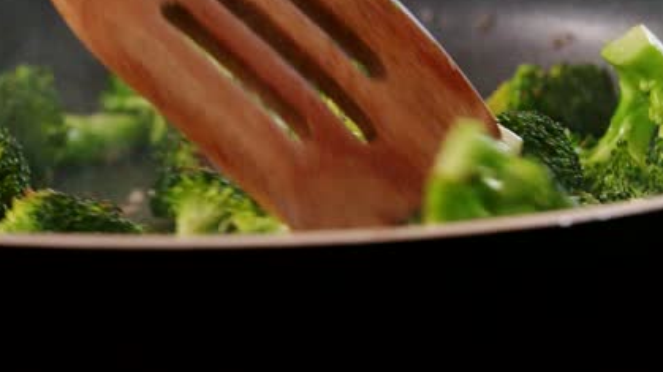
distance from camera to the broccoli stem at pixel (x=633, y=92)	20.9 inches.
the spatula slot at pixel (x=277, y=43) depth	19.4 inches.
